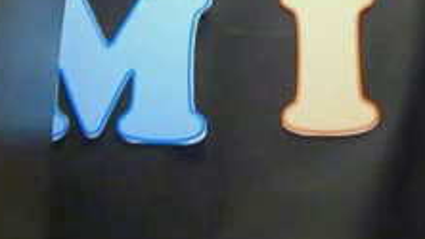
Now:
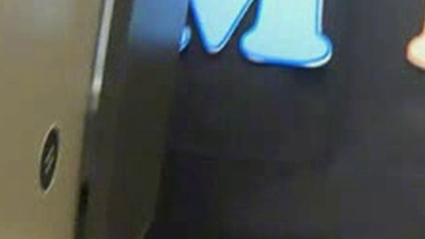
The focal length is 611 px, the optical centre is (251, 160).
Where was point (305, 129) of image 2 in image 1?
[187, 206]
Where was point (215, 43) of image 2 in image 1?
[92, 128]
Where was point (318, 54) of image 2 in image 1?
[194, 131]
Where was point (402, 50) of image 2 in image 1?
[277, 118]
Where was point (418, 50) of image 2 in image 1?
[292, 117]
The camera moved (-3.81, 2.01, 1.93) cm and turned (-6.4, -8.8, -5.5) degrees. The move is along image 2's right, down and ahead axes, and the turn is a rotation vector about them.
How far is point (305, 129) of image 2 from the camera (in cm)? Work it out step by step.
Same point in image 1: (187, 206)
Lens distortion: too large to triangulate
Depth ≈ 92.5 cm
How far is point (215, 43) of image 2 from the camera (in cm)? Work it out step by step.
Same point in image 1: (92, 128)
Lens distortion: too large to triangulate
Depth ≈ 90.9 cm
